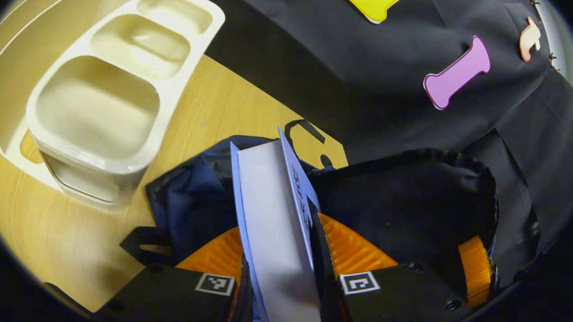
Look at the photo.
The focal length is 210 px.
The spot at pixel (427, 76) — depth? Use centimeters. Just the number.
43.1

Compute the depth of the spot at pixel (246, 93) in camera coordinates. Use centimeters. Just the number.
46.8

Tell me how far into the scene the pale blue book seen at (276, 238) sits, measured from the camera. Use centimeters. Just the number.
11.2

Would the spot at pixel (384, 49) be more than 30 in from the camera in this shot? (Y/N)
N.

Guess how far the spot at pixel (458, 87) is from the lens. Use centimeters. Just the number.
43.1

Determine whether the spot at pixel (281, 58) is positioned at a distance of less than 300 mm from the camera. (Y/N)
N.

